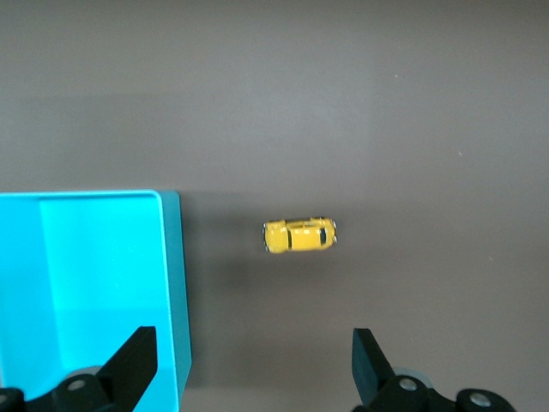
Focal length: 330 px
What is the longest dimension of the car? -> 110 millimeters.
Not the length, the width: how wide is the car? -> 49 millimeters.
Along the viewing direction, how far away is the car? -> 489 millimeters.
